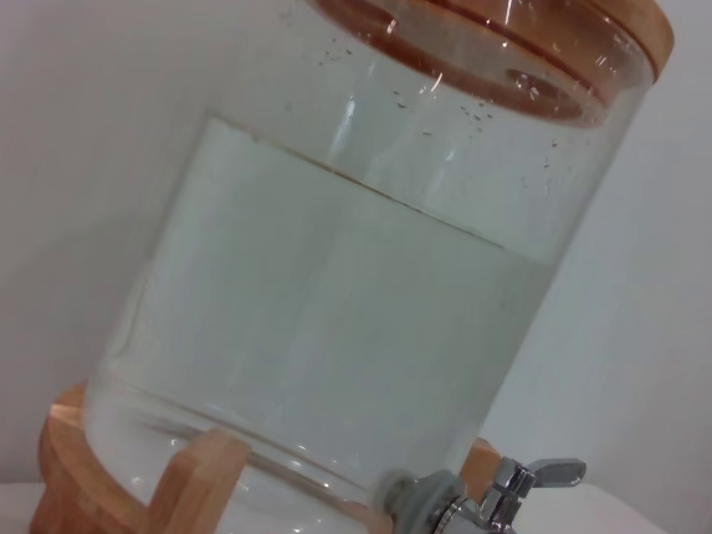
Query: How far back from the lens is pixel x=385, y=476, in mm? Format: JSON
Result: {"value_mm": 264}
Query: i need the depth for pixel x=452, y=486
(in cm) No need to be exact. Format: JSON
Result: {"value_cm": 26}
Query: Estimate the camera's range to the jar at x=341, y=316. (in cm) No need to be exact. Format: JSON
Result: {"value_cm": 24}
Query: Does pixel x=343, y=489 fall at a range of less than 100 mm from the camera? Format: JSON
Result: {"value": false}
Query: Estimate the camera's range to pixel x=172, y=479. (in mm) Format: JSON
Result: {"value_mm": 198}
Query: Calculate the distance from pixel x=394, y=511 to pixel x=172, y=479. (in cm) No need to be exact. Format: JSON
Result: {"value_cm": 9}
